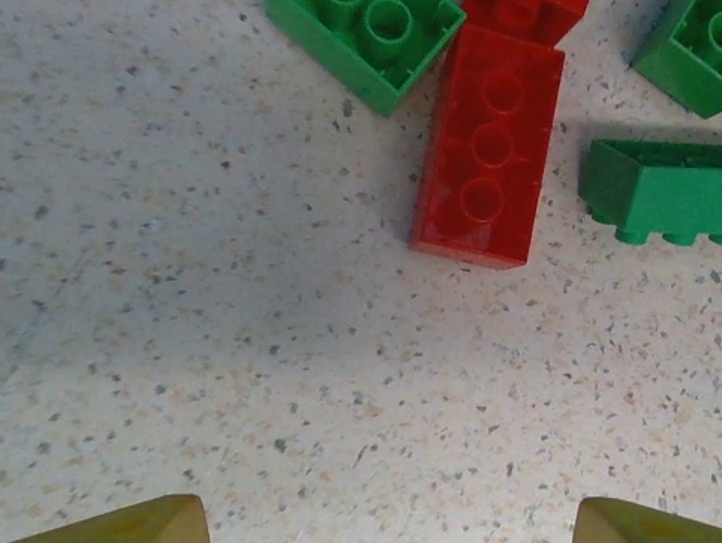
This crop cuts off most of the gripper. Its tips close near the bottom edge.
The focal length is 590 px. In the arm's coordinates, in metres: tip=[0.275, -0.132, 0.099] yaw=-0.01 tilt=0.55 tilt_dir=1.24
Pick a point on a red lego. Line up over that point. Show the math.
Red lego: at (490, 143)
Going straight down, the gripper lands at: (336, 439)
Gap right in the image ≈ 0.041 m
Gap up in the image ≈ 0.086 m
Image right, in the arm's axes = (cos(yaw), sin(yaw)) = (cos(-0.01), sin(-0.01)) = (1.000, -0.010)
Image up, in the arm's axes = (-sin(yaw), cos(yaw)) = (0.010, 1.000)
Move = gap right × image right + gap up × image up = 0.041 × (1.000, -0.010) + 0.086 × (0.010, 1.000) = (0.042, 0.086) m
Goal = tip + move = (0.275, -0.132) + (0.042, 0.086) = (0.317, -0.046) m
Distance to move = √(0.042² + 0.086²) = 0.096 m
Lined up to begin with (within 0.02 m)? 0.096 ≥ 0.02, so no
